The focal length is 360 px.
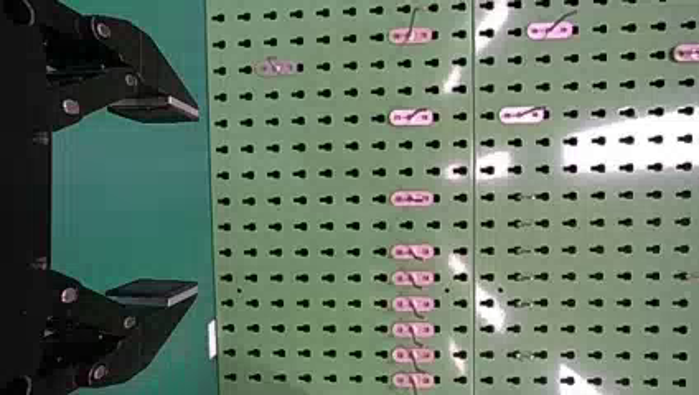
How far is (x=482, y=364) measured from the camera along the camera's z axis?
2.232 feet

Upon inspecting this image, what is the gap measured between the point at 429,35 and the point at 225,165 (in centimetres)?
45.7

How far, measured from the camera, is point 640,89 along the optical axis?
2.094 ft

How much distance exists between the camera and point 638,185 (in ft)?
2.12

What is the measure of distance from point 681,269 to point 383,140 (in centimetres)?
59.8

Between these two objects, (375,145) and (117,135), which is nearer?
(117,135)

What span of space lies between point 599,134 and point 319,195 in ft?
1.73

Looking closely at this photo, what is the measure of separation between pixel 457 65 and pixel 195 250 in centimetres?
60.3

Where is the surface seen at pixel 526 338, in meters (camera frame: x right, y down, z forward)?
(0.339, 0.264, 0.673)

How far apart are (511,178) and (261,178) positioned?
47.2 centimetres

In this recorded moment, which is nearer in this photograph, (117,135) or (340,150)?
(117,135)

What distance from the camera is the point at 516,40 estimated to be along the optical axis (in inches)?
25.44

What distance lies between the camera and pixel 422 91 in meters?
0.66

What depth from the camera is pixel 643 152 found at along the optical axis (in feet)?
2.11

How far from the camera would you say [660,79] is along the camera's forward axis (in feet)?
2.09

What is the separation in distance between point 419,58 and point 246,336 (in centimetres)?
63.3

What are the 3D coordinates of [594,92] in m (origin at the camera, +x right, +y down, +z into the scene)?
(0.448, -0.195, 0.643)

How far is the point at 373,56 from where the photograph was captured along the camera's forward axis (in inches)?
26.15

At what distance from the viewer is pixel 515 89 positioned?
2.216 feet

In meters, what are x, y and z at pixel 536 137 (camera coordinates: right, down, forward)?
(0.347, -0.115, 0.653)
